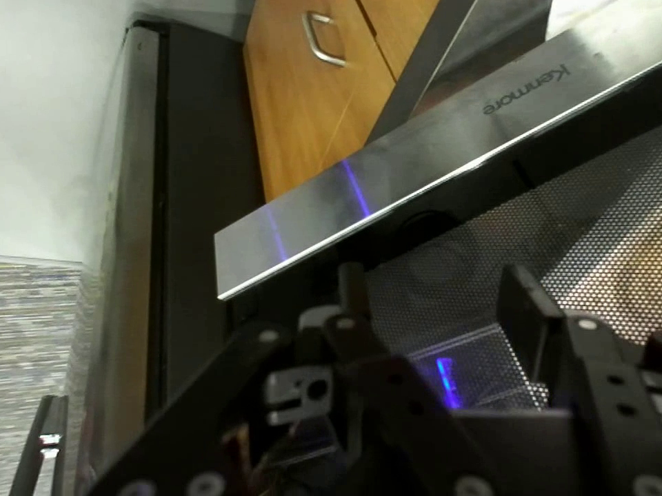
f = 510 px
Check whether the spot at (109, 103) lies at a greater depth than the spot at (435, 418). yes
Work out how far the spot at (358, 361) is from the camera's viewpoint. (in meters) 0.10 m
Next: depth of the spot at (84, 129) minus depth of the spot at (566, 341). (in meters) 1.29 m
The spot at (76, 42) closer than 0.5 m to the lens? no
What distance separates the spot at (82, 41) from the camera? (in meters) 1.23 m
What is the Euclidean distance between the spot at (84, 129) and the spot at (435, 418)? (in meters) 1.54 m
